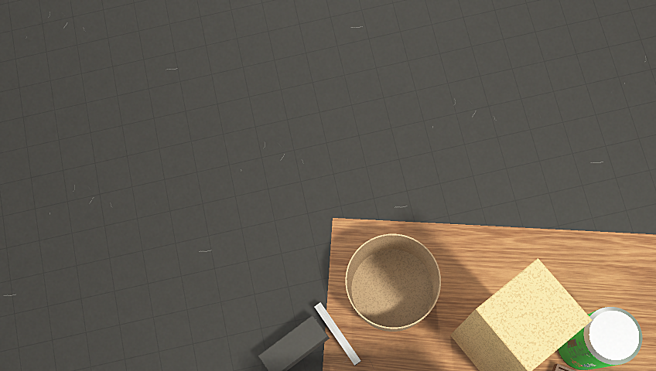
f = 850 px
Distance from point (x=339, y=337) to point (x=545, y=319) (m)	0.296
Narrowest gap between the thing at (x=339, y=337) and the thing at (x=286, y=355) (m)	0.005
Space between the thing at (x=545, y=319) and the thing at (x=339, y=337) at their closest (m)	0.100
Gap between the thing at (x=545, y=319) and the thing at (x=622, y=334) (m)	0.022
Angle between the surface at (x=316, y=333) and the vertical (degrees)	90
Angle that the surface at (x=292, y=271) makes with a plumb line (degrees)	90
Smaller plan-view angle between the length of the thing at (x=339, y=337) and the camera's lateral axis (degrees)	55
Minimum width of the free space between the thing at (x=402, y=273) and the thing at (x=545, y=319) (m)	0.030
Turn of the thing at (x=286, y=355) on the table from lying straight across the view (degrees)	37
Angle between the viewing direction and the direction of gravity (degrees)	15
